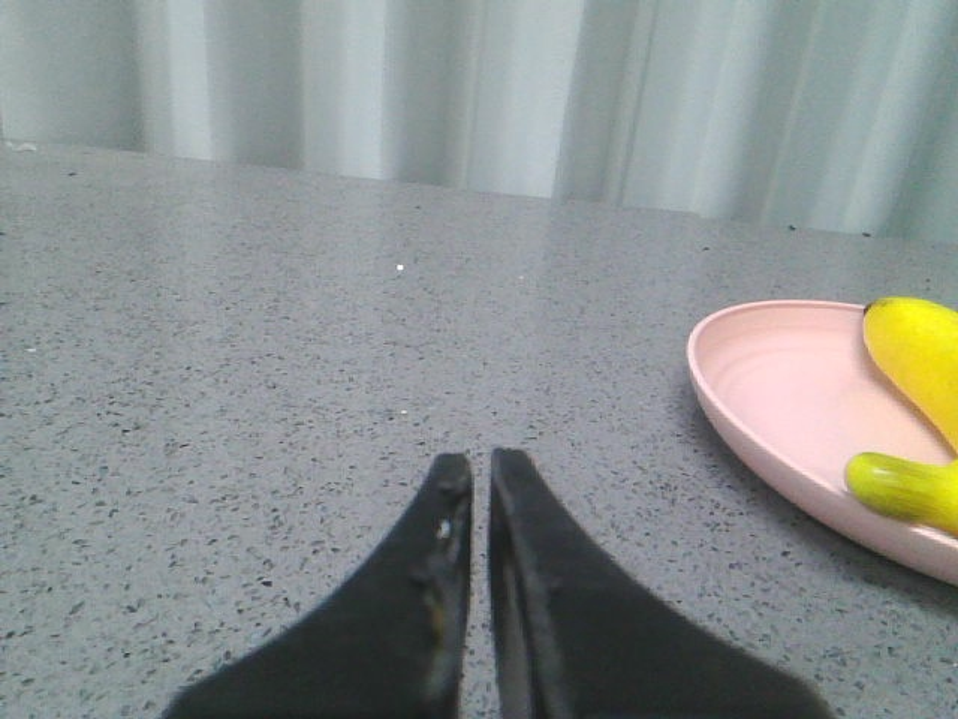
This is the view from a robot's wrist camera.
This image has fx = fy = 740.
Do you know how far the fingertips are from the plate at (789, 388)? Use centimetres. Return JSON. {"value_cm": 27}
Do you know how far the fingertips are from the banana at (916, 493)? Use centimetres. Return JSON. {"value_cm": 16}
